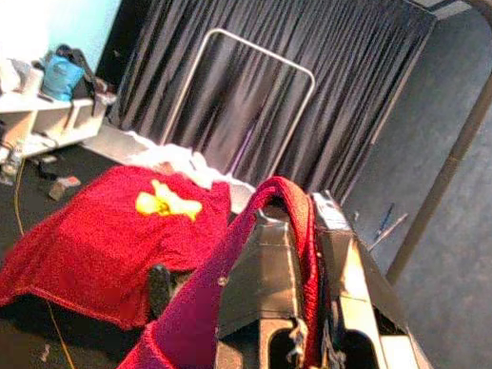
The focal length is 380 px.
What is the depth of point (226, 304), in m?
0.071
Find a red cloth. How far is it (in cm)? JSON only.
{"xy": [87, 259], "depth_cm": 118.6}
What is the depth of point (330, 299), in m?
0.067
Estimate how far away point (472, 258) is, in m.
2.040
